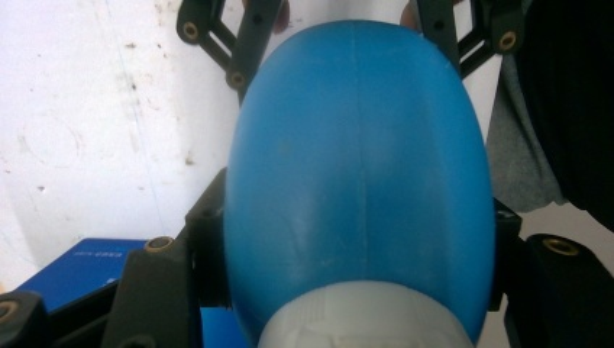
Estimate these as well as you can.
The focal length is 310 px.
The depth of the bottle at (358, 180) is six centimetres.
Of the surface at (151, 295) and the surface at (154, 216), the one farther from the camera is the surface at (154, 216).
The vector from the surface at (558, 74) to the bottle at (358, 180) has a length of thirty-two centimetres.
In this photo, of the surface at (226, 241) and the surface at (558, 74), the one closer to the camera is the surface at (226, 241).
